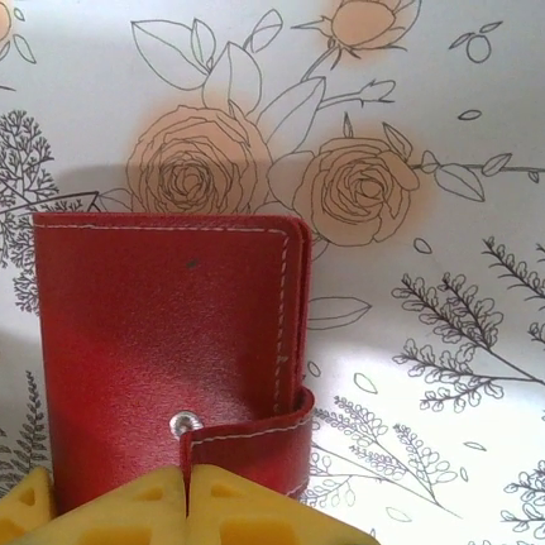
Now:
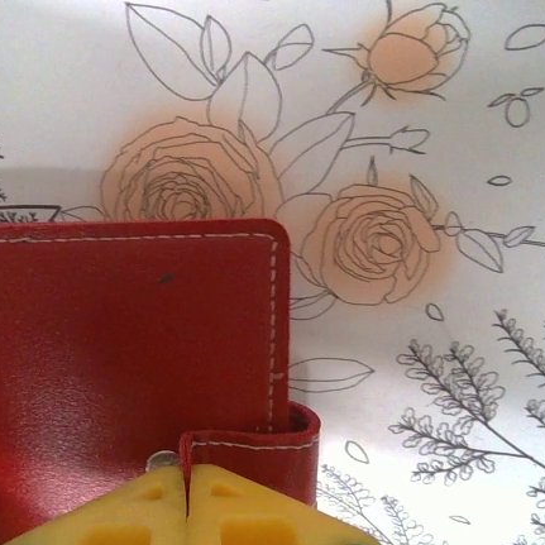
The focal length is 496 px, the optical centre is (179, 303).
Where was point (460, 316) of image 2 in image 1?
[448, 247]
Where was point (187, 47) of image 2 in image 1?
[181, 47]
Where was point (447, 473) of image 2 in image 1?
[455, 400]
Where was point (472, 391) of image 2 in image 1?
[470, 318]
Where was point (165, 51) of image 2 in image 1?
[164, 54]
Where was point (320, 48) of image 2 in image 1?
[289, 27]
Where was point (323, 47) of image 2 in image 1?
[291, 25]
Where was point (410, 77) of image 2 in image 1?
[371, 36]
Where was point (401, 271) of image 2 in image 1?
[385, 211]
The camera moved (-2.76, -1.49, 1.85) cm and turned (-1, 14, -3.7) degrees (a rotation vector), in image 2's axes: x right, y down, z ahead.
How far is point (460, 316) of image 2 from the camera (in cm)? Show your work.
Match in image 1: (448, 247)
Lens distortion: small
Without the rotation = (448, 247) rotated by (1, -14, 3.7) degrees = (310, 256)
Shift in x = 310 − 460 = -150 px
Pixels from centre = 310 − 179 = 131 px
Depth = (focal length × move right − pixels from centre × move ahead) / shift = (496 × (-2.76) − 131 × 1.85) / (-150) = (-1368.96 − 242.35) / (-150) = -1611.31 / (-150) = 10.7 cm
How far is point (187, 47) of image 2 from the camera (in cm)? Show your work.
Match in image 1: (181, 47)
Lens distortion: small
Without the rotation = (181, 47) rotated by (1, -14, 3.7) degrees = (75, 26)
Shift in x = 75 − 187 = -112 px
Pixels from centre = 75 − 179 = -104 px
Depth = (focal length × move right − pixels from centre × move ahead) / shift = (496 × (-2.76) − (-104) × 1.85) / (-112) = (-1368.96 − (-192.4)) / (-112) = -1176.56 / (-112) = 10.5 cm
